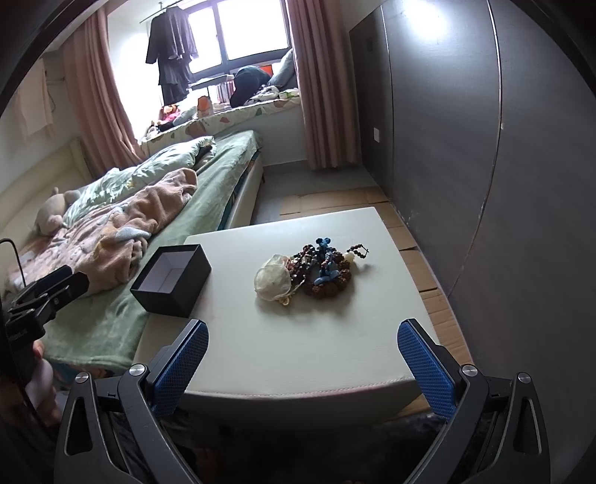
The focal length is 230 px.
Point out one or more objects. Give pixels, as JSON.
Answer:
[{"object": "thin black cable", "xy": [16, 260]}]

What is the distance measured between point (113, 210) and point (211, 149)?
643 mm

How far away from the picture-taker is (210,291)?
362mm

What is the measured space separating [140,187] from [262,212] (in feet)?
2.56

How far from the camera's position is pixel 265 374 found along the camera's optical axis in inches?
9.56

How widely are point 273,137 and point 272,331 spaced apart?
1754 mm

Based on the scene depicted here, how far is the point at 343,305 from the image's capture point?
0.999 ft

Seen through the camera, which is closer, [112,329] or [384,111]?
[112,329]

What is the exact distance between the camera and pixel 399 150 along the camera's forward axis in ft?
3.28

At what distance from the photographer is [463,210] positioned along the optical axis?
58.6 centimetres

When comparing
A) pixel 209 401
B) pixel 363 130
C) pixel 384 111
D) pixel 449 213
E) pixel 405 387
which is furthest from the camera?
pixel 363 130

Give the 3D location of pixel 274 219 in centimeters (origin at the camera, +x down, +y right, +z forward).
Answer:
(-21.6, -15.9, 134.3)

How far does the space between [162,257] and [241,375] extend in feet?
0.93

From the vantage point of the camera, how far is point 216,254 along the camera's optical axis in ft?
1.44

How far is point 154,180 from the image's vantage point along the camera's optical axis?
829 mm

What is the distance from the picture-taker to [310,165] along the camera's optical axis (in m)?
1.71

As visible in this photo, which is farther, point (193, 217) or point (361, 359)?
point (193, 217)

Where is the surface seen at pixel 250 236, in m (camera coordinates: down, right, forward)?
(-0.040, -0.104, 0.464)
